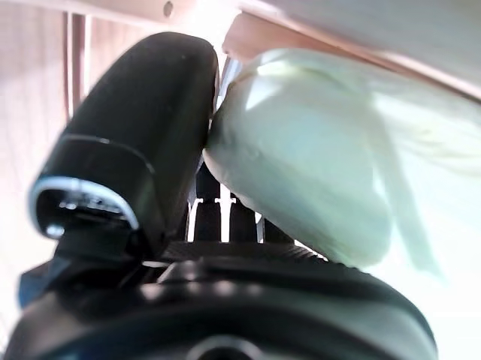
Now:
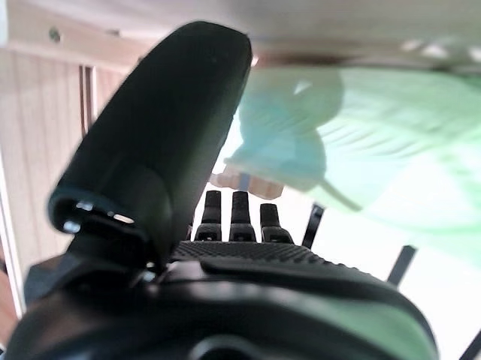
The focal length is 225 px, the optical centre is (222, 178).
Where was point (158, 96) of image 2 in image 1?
moved
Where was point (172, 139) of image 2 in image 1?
on the gripper
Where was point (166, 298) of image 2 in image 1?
on the gripper
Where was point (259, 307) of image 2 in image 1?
on the gripper
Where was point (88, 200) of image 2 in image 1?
on the gripper
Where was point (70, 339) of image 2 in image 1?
on the gripper
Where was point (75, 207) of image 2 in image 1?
on the gripper
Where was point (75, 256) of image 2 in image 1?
on the gripper
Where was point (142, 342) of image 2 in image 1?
on the gripper
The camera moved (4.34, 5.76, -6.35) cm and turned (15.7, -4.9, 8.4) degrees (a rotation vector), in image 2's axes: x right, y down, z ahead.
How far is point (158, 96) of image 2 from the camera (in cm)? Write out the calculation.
Same point in image 1: it moved, so can't triangulate
Estimated depth ≈ 6.3 cm
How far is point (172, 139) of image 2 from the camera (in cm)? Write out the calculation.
Same point in image 1: it moves with the camera, so can't triangulate
Estimated depth ≈ 6.0 cm
